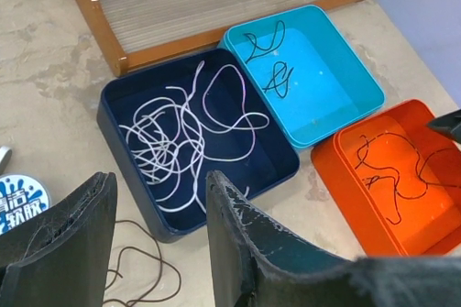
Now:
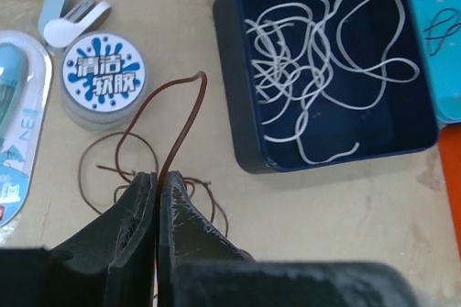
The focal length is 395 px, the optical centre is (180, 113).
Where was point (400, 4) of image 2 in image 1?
[239, 71]
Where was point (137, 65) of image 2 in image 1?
[40, 192]
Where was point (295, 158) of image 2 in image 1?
[200, 217]
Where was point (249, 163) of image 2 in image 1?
[162, 236]
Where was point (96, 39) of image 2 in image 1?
[0, 183]
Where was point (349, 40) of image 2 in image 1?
[215, 108]
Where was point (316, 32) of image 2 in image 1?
[184, 112]
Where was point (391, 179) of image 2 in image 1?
[286, 205]
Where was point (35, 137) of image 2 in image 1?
out of view
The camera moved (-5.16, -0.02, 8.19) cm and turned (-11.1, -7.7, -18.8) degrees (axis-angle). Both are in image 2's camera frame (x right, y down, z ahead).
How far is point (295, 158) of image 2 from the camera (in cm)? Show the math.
Match in image 1: (200, 217)
Lens distortion: small
Corrected for the turn = (200, 217) rotated by (11.1, 7.7, 18.8) degrees = (230, 149)
Disparity in x = 230 - 295 = -65 px
Pixels from centre = 230 - 180 = 50 px
Depth = (focal length * move right - pixels from centre * move ahead) / disparity = (395 * (-5.16) - 50 * 8.19) / (-65) = (-2038.2 - 409.5) / (-65) = -2447.7 / (-65) = 37.7 cm
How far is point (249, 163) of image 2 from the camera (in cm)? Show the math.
Match in image 1: (162, 236)
Lens distortion: small
Corrected for the turn = (162, 236) rotated by (11.1, 7.7, 18.8) degrees = (189, 154)
Disparity in x = 189 - 249 = -60 px
Pixels from centre = 189 - 180 = 9 px
Depth = (focal length * move right - pixels from centre * move ahead) / disparity = (395 * (-5.16) - 9 * 8.19) / (-60) = (-2038.2 - 73.71) / (-60) = -2111.91 / (-60) = 35.2 cm
